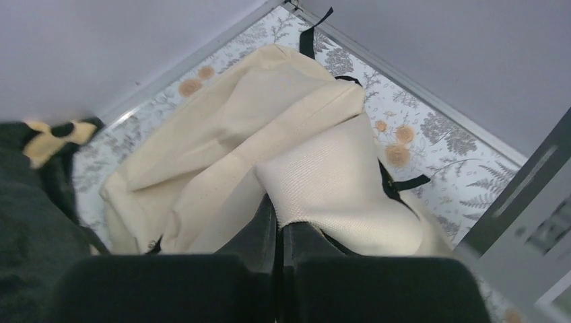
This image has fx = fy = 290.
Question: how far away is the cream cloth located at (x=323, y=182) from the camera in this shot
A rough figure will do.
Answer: ~0.13 m

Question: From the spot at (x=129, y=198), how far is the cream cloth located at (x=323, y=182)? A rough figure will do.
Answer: ~0.31 m

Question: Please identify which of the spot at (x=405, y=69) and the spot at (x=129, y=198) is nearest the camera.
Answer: the spot at (x=129, y=198)

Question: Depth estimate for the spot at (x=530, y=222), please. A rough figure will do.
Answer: ~0.17 m

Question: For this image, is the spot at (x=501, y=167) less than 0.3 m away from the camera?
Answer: no

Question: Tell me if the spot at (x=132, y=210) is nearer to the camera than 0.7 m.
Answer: yes

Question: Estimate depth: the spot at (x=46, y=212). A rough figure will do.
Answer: ~0.32 m

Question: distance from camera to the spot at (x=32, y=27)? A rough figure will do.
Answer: ~0.33 m

